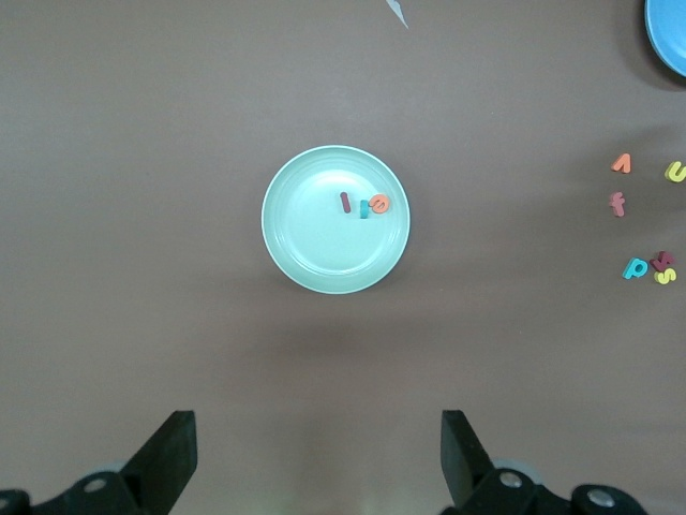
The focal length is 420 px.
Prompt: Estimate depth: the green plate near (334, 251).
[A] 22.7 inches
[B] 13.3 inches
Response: [A]

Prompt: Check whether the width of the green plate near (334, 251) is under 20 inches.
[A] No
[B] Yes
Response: [B]

